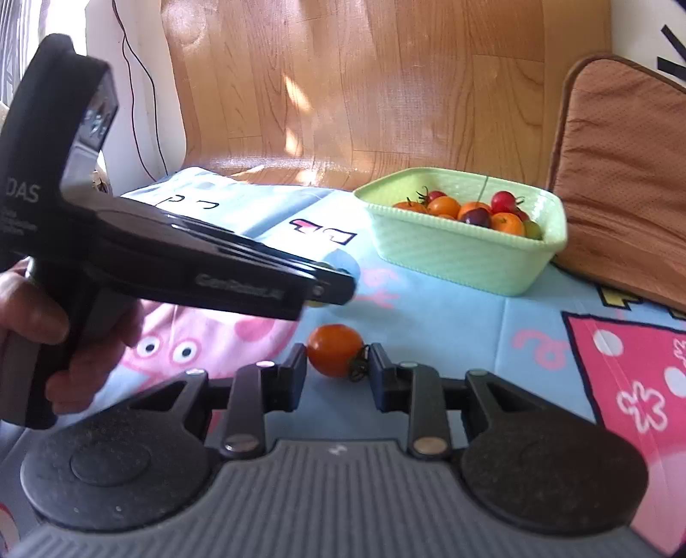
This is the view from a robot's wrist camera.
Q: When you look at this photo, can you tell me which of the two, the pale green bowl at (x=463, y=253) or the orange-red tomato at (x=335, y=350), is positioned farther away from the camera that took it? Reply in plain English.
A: From the camera's viewpoint, the farther of the pale green bowl at (x=463, y=253) and the orange-red tomato at (x=335, y=350) is the pale green bowl.
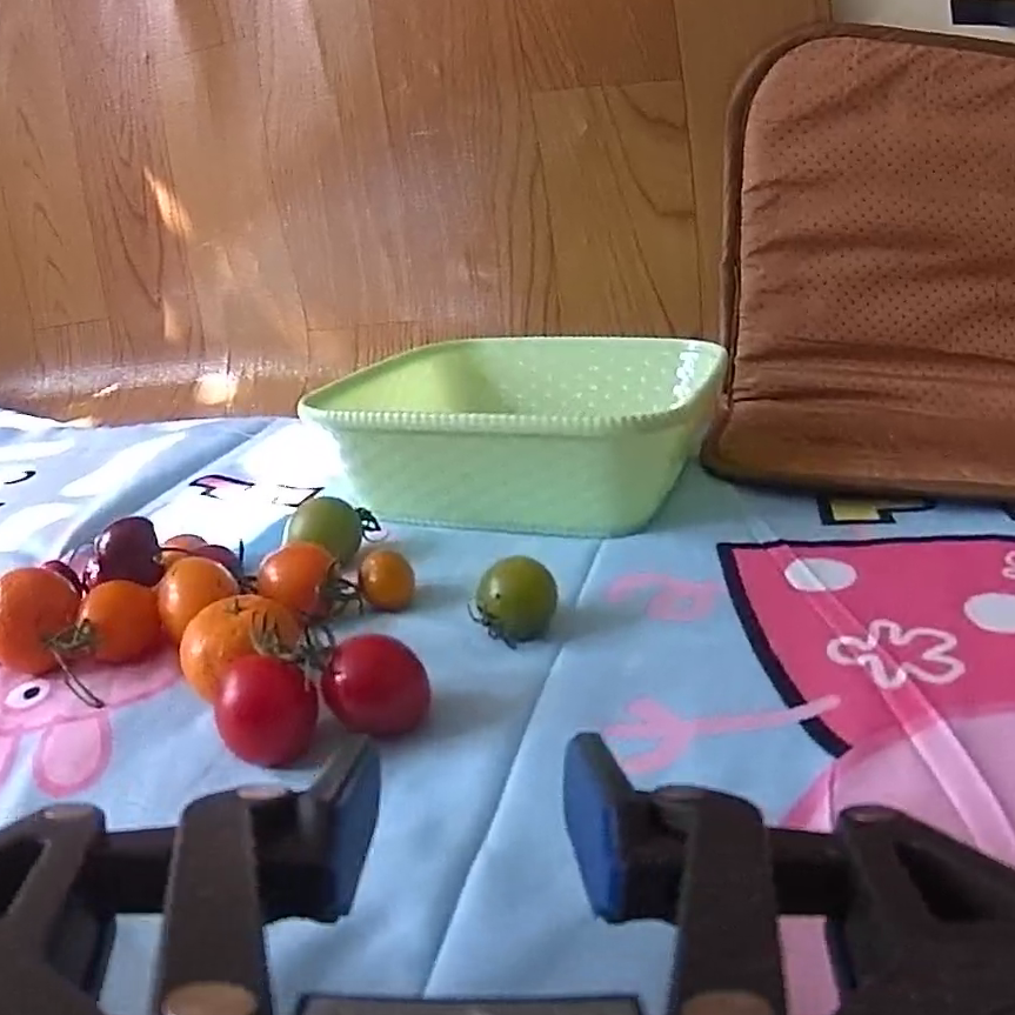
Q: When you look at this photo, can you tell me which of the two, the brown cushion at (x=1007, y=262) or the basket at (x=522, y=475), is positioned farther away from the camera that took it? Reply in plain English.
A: From the camera's viewpoint, the farther of the brown cushion at (x=1007, y=262) and the basket at (x=522, y=475) is the brown cushion.
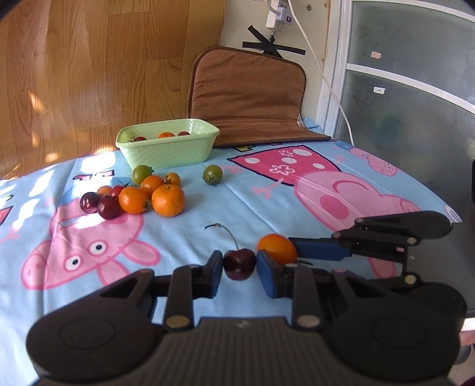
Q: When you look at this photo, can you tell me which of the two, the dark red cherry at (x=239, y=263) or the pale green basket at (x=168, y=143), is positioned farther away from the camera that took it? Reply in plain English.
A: From the camera's viewpoint, the farther of the dark red cherry at (x=239, y=263) and the pale green basket at (x=168, y=143) is the pale green basket.
